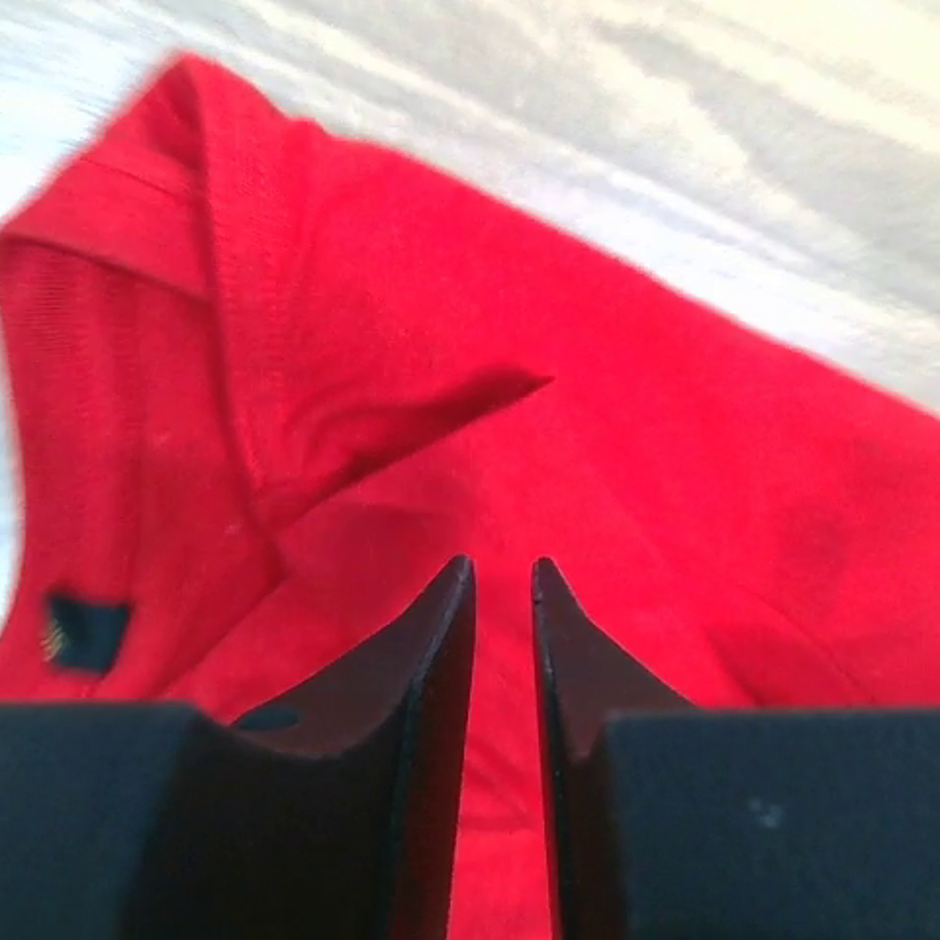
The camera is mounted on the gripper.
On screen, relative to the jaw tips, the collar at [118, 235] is higher.
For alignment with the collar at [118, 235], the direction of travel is left.
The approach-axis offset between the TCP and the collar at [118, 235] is 0.050 m.
